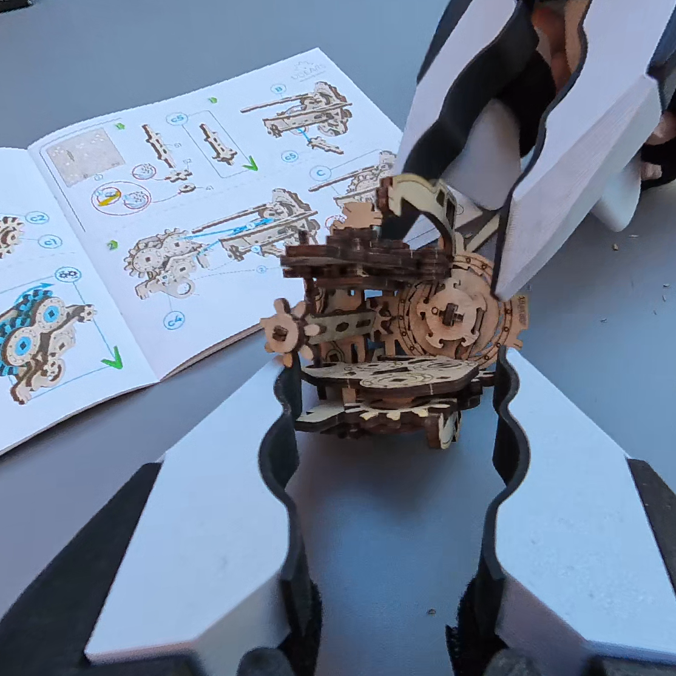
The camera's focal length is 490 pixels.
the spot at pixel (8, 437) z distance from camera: 17.4 centimeters.
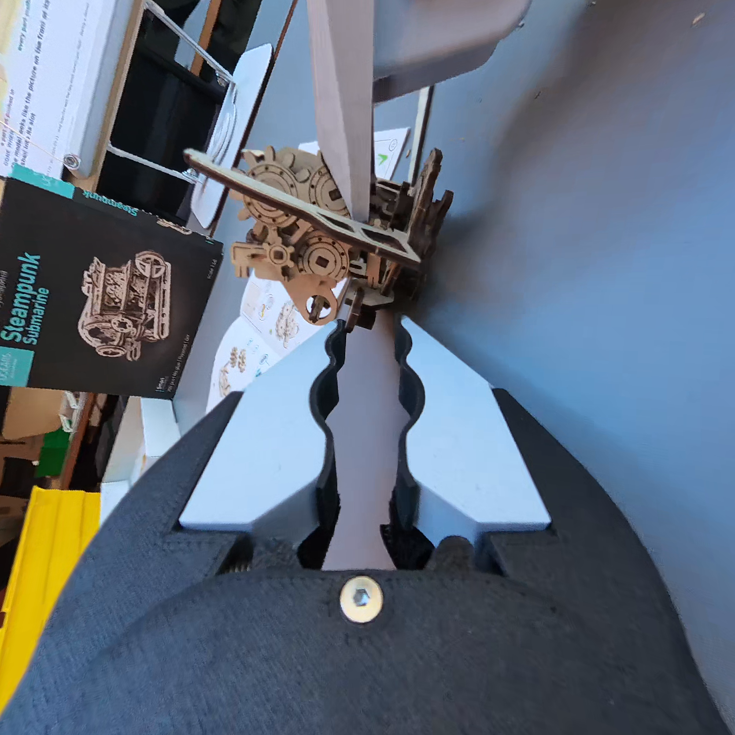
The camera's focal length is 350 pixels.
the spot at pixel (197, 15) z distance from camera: 134.9 centimeters.
